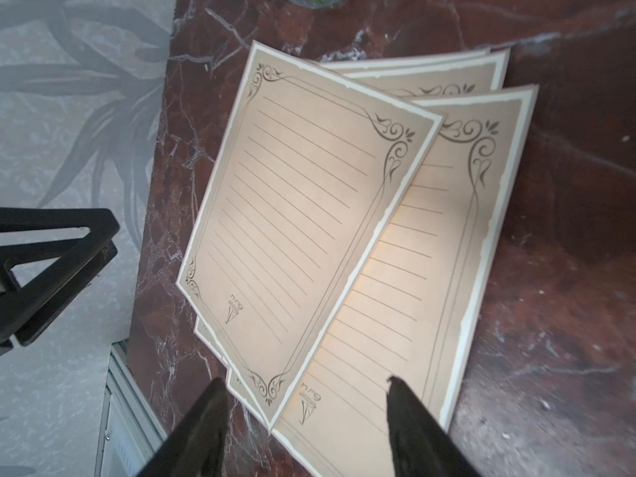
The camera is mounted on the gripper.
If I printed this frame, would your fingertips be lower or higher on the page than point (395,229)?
Lower.
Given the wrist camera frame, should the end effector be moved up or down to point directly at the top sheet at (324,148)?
Up.
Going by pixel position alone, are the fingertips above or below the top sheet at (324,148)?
Below.
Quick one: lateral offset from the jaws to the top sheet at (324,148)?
Right 1.3 cm.
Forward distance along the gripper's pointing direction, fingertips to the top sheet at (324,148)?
15.6 cm.
